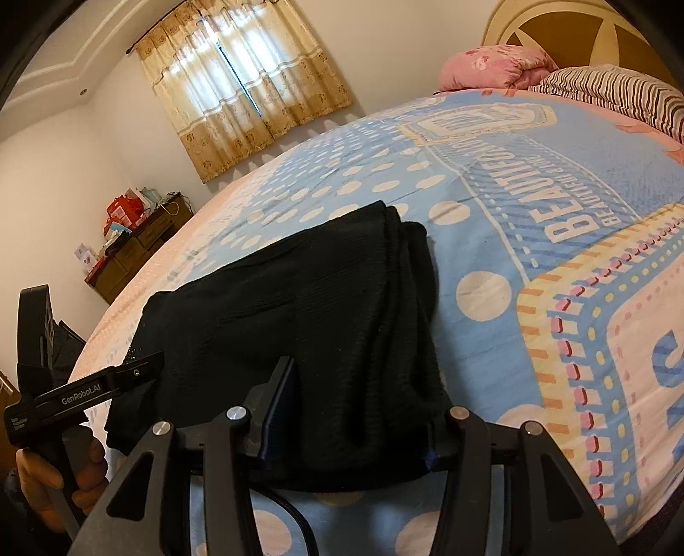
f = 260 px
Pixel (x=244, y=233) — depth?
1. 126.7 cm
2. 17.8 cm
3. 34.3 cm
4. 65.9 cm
3. 34.3 cm
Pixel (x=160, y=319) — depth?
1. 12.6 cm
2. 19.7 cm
2. 19.7 cm
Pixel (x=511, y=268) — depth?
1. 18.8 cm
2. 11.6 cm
2. 11.6 cm
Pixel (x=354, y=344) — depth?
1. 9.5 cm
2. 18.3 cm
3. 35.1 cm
1. 9.5 cm
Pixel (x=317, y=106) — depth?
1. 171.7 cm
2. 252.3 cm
1. 171.7 cm
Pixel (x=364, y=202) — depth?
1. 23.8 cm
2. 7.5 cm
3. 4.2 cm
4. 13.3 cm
1. 23.8 cm
